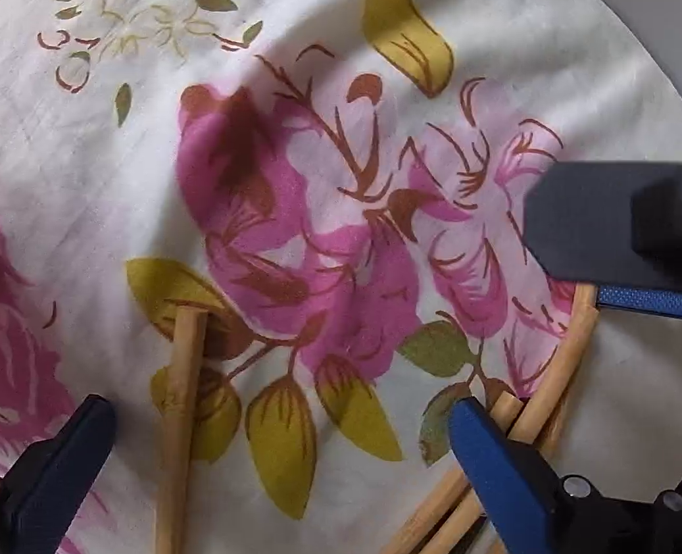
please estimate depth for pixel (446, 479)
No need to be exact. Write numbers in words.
One hundred sixteen millimetres

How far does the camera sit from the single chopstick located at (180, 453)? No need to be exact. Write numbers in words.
One hundred three millimetres

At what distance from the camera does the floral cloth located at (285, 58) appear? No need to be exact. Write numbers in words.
Ninety-nine millimetres

